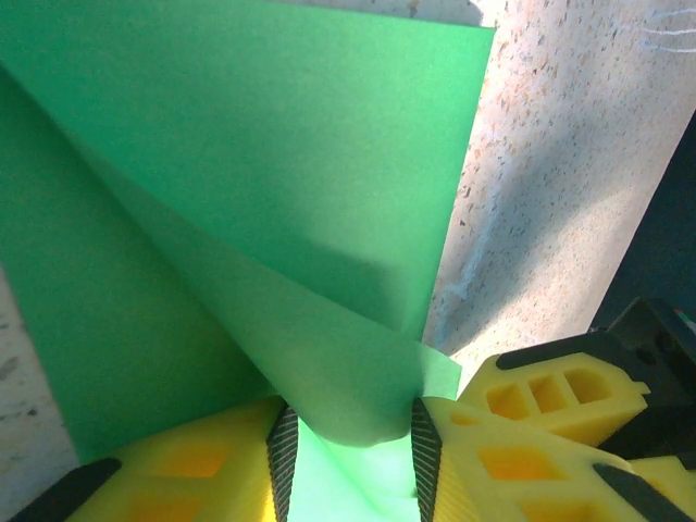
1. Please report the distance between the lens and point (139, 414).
6.5 cm
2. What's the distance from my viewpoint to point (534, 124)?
13.8 cm
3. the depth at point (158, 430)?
7.0 cm
